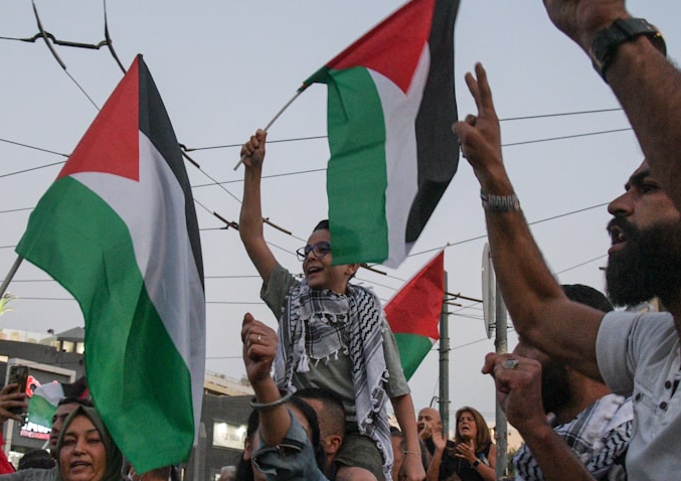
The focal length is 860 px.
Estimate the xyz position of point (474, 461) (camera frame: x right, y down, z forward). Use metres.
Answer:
(1.06, 1.75, 6.72)

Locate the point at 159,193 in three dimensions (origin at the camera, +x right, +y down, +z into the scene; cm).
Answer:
(-90, -23, 434)

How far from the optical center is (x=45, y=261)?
3922 mm

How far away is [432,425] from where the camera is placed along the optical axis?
782 cm

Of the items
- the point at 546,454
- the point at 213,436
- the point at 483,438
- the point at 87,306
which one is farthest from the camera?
the point at 213,436

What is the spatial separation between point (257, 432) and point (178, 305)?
101 cm

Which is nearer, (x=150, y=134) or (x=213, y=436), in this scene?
(x=150, y=134)

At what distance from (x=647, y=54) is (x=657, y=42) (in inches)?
3.8

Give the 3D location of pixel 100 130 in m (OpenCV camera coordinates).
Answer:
(-1.21, -0.55, 4.39)

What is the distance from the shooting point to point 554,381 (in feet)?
10.4

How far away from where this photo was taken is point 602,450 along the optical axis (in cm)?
258

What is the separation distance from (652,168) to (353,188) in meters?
2.72

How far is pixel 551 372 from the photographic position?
3.15m

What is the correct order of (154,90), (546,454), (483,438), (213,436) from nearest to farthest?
(546,454)
(154,90)
(483,438)
(213,436)

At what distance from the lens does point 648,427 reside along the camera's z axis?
5.74ft

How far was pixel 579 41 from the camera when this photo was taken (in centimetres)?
162

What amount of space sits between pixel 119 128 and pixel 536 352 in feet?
8.10

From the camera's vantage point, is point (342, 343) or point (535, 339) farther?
point (342, 343)

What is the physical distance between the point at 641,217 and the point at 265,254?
268 centimetres

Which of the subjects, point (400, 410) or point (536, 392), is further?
point (400, 410)

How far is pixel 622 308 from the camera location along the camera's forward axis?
224 cm

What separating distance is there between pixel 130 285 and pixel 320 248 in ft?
3.18

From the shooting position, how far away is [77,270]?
3938 mm
